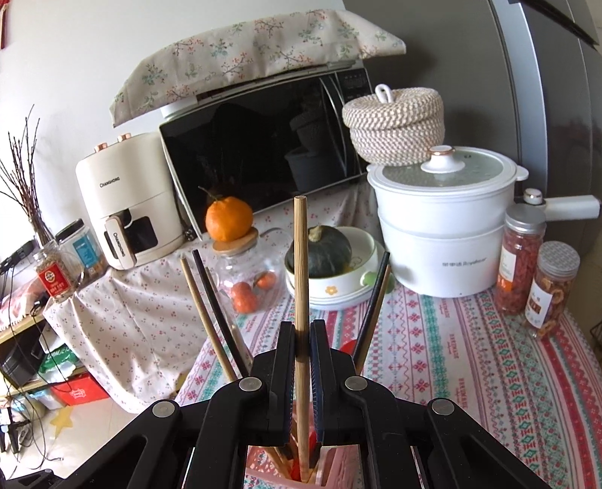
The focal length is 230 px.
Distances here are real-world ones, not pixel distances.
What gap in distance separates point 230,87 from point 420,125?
0.36 meters

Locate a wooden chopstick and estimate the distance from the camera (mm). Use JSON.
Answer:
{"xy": [301, 286], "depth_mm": 126}

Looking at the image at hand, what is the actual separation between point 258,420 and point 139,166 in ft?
2.06

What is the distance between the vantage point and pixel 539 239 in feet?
0.81

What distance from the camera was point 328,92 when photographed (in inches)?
19.83

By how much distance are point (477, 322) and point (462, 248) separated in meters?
0.11

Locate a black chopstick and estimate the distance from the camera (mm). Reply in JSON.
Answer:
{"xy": [215, 301], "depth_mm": 167}

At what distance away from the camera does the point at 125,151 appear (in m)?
0.49

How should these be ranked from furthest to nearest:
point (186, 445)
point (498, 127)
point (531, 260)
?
point (498, 127)
point (531, 260)
point (186, 445)

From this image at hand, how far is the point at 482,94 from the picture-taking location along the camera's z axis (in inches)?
17.11

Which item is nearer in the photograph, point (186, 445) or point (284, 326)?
point (186, 445)

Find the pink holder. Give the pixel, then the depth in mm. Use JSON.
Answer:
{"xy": [339, 466], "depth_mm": 155}

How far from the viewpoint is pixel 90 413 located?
2.339 ft

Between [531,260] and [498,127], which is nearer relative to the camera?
[531,260]

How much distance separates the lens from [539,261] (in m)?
0.23

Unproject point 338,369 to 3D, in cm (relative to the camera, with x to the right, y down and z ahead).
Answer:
(1.3, 4.1, 9.0)

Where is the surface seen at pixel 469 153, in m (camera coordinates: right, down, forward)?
(0.289, -0.172, 0.393)

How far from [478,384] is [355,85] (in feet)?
1.97

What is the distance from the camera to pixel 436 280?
1.207 ft

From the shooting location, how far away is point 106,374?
0.60m
